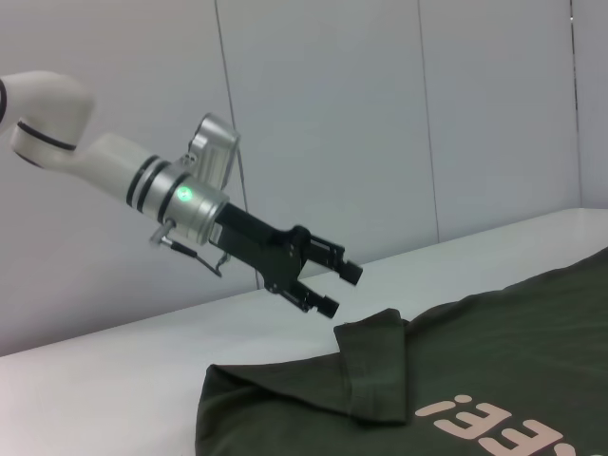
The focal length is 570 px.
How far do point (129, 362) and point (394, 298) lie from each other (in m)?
0.348

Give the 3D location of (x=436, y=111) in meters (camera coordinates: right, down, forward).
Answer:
(0.242, -0.226, 1.100)

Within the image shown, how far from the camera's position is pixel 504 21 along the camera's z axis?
1.159 meters

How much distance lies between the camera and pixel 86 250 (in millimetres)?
838

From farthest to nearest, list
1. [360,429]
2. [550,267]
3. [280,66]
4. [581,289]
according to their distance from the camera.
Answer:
[280,66] > [550,267] > [581,289] > [360,429]

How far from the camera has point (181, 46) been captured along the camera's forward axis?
34.51 inches

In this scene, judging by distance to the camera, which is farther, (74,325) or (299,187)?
(299,187)

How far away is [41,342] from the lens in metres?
0.821

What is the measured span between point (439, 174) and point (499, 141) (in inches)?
6.47

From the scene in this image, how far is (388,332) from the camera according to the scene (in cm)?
61.3

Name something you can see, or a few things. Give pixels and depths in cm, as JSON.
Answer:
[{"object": "cream lettering", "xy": [493, 424], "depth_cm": 42.4}, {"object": "white worktop", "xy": [114, 370], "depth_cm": 65.7}, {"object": "navy green shirt", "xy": [493, 370], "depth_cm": 51.2}]

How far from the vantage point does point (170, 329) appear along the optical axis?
0.784 meters

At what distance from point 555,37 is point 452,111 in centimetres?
31.7

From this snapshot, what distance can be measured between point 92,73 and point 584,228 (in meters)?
0.872

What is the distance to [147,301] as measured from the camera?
2.888 ft

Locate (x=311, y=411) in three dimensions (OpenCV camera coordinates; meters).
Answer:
(0.001, 0.149, 0.474)

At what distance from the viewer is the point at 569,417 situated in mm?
419

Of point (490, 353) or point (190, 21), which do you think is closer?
point (490, 353)
